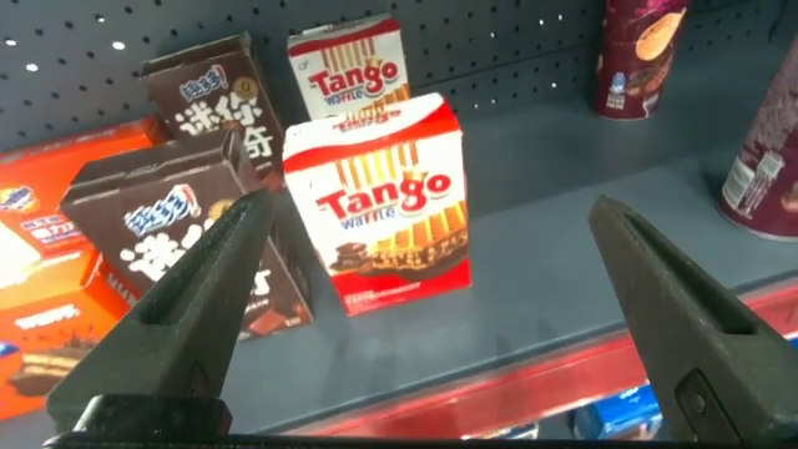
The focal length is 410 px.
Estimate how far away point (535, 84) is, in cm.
46.3
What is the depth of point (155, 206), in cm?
21.5
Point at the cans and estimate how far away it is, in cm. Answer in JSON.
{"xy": [636, 56], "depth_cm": 38.1}
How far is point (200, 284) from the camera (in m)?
0.09
